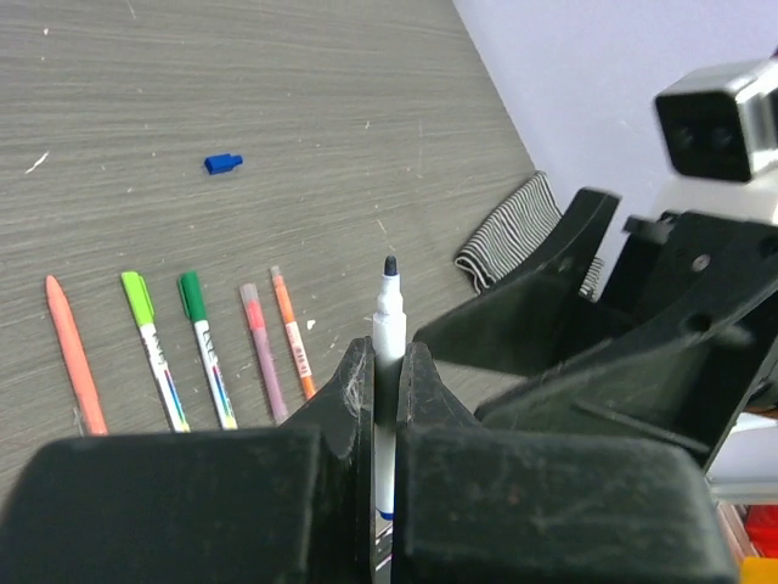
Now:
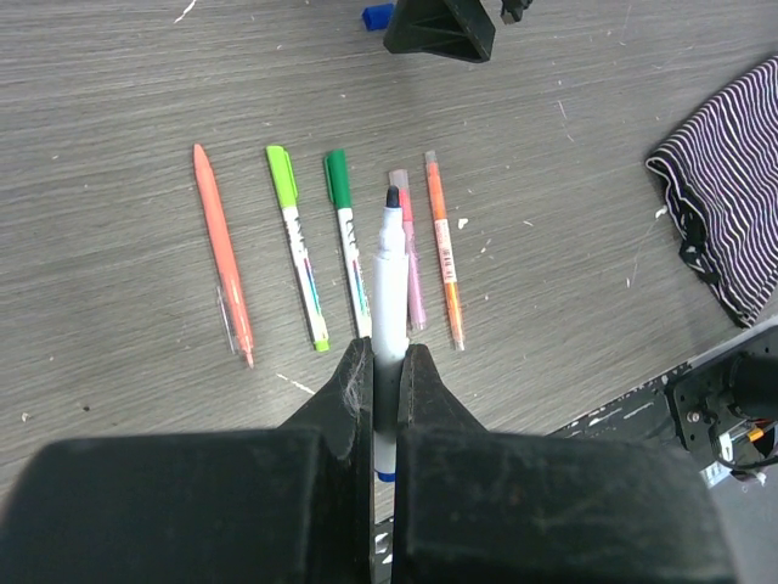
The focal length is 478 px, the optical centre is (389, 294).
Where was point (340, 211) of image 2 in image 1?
[197, 323]
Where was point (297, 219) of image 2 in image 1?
[155, 335]
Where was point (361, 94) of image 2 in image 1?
[208, 224]
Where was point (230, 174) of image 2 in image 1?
[84, 301]
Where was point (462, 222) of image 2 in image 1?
[310, 323]
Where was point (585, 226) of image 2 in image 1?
[416, 316]
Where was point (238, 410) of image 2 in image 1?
hidden
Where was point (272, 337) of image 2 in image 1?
hidden
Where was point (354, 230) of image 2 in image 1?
[211, 340]
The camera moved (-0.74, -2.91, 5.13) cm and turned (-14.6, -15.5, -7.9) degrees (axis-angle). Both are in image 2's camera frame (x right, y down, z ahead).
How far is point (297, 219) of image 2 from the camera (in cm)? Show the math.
Match in image 1: (155, 335)
Lens distortion: small
With the camera's turn undone = (155, 335) rotated by (14.6, 15.5, 7.9) degrees = (302, 192)
Shift in y = 192 - 219 = -27 px
Pixels from centre = 192 - 294 = -102 px
Depth = (focal length * move down - pixels from centre * move ahead) / shift = (478 * (-2.91) - (-102) * 5.13) / (-27) = (-1390.98 - (-523.26)) / (-27) = -867.72 / (-27) = 32.1 cm
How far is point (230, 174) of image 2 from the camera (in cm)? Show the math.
Match in image 1: (84, 301)
Lens distortion: small
With the camera's turn undone = (84, 301) rotated by (14.6, 15.5, 7.9) degrees = (245, 153)
Shift in y = 153 - 174 = -21 px
Pixels from centre = 153 - 294 = -141 px
Depth = (focal length * move down - pixels from centre * move ahead) / shift = (478 * (-2.91) - (-141) * 5.13) / (-21) = (-1390.98 - (-723.33)) / (-21) = -667.65 / (-21) = 31.8 cm
